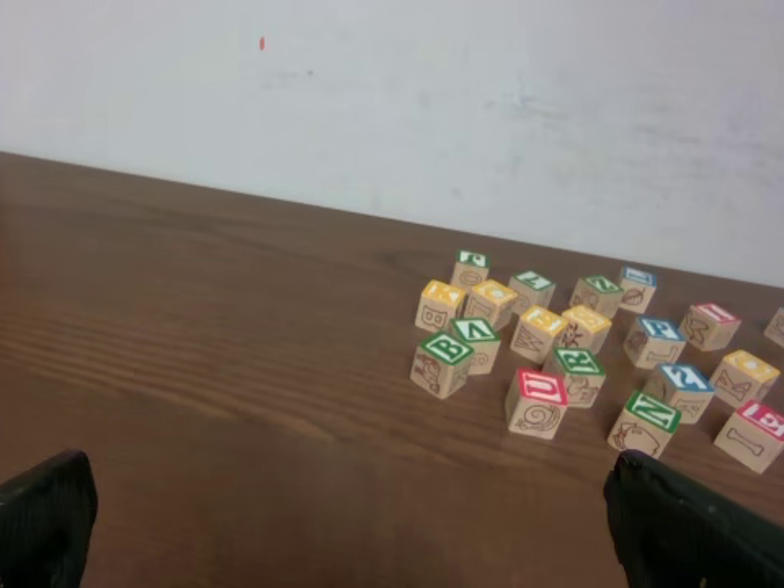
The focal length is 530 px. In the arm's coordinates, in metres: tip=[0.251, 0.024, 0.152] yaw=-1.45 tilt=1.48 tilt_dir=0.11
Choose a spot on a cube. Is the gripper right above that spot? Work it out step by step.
Cube: pixel (536, 397)
Spot straight below the gripper: below the picture
Gap right in the picture ≈ 0.137 m
Gap up in the picture ≈ 0.187 m
Picture right, in the arm's axes = (cos(yaw), sin(yaw)) = (cos(-1.45), sin(-1.45)) = (0.121, -0.993)
Picture up, in the arm's axes = (-sin(yaw), cos(yaw)) = (0.993, 0.121)
Move = gap right × picture right + gap up × picture up = 0.137 × (0.121, -0.993) + 0.187 × (0.993, 0.121) = (0.202, -0.113) m
Goal = tip + move = (0.251, 0.024) + (0.202, -0.113) = (0.453, -0.089) m
Distance to move = √(0.202² + (-0.113)²) = 0.231 m
Lined up (within 0.02 m)? 0.231 ≥ 0.02, so no
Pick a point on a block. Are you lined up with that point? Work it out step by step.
Block: pixel (758, 432)
Spot straight below the gripper: below the picture
Gap right in the picture ≈ 0.280 m
Gap up in the picture ≈ 0.178 m
Picture right, in the arm's axes = (cos(yaw), sin(yaw)) = (cos(-1.45), sin(-1.45)) = (0.121, -0.993)
Picture up, in the arm's axes = (-sin(yaw), cos(yaw)) = (0.993, 0.121)
Move = gap right × picture right + gap up × picture up = 0.280 × (0.121, -0.993) + 0.178 × (0.993, 0.121) = (0.211, -0.257) m
Goal = tip + move = (0.251, 0.024) + (0.211, -0.257) = (0.462, -0.233) m
Distance to move = √(0.211² + (-0.257)²) = 0.333 m
Lined up (within 0.02 m)? 0.333 ≥ 0.02, so no
